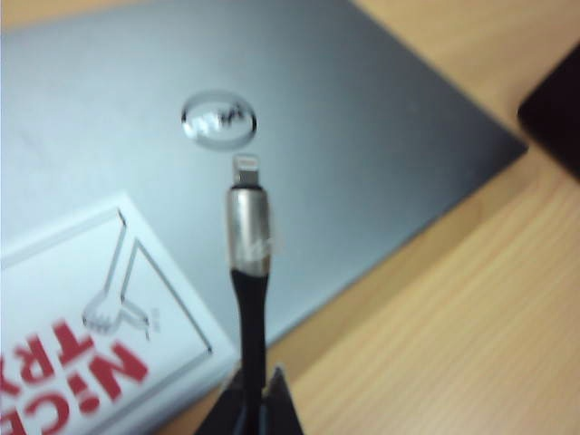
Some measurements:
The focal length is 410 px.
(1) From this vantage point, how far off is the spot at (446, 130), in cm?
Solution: 25.8 centimeters
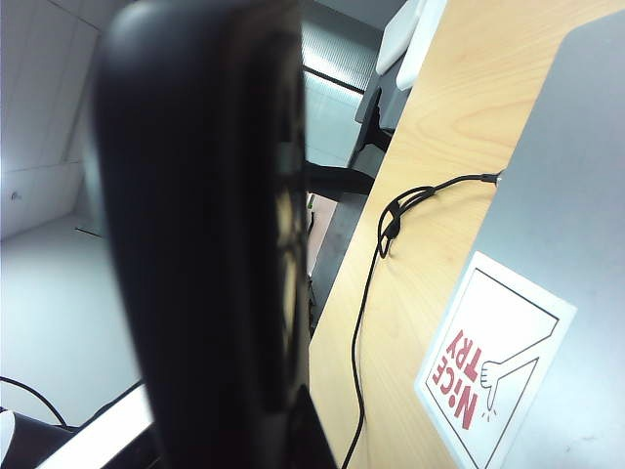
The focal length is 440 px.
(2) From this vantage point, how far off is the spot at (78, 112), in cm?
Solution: 416.0 centimeters
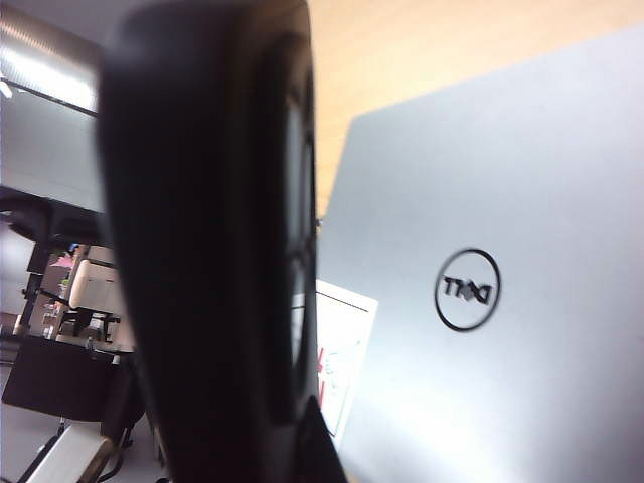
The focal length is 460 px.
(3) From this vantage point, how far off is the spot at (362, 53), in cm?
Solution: 42.8 centimeters
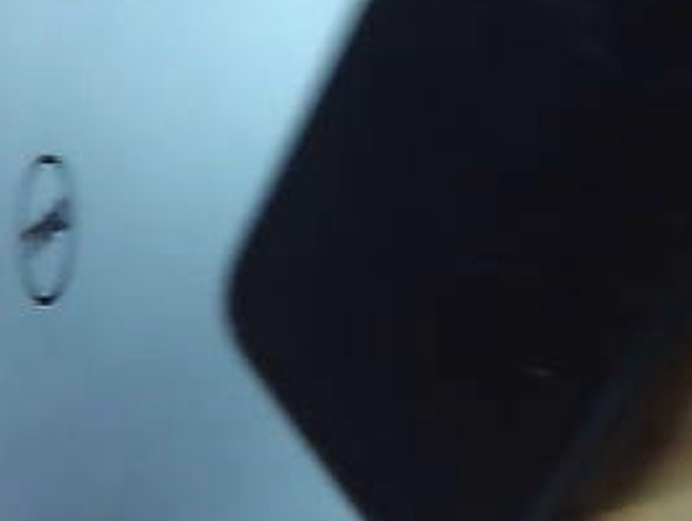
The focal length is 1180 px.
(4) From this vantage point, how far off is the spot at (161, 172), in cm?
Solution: 27.6 centimeters
